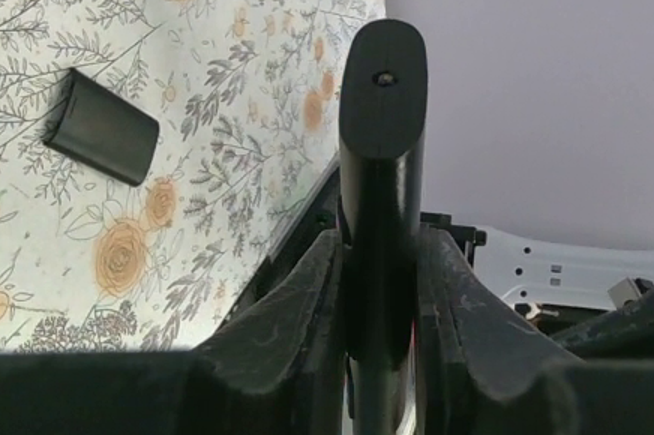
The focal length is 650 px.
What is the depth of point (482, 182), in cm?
88.4
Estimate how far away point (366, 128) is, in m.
0.101
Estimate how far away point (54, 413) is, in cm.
3.2
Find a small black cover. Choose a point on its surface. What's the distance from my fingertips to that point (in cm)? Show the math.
Where the fingertips would meet: at (388, 242), depth ≈ 14.9 cm
Small black cover: at (105, 132), depth ≈ 31.9 cm
Ahead = object depth − fingertip depth = 31.9 − 14.9 = 17.0 cm
Right of the fingertips ≈ -14.3 cm
Down from the fingertips ≈ -3.3 cm
Distance = √(ahead² + right² + down²) = √(17.0² + (-14.3)² + (-3.3)²) = 22.5 cm
